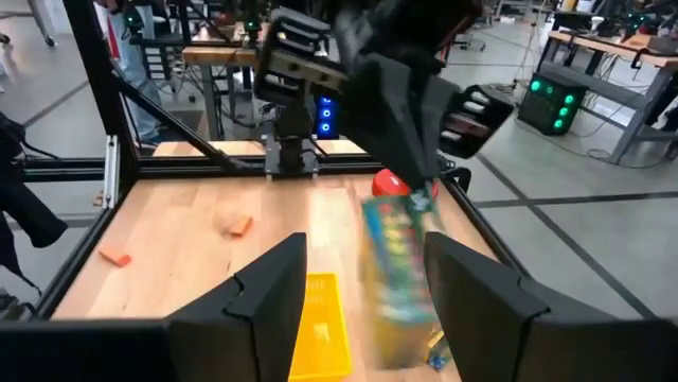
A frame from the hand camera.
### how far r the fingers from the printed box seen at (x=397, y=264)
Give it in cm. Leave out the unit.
7

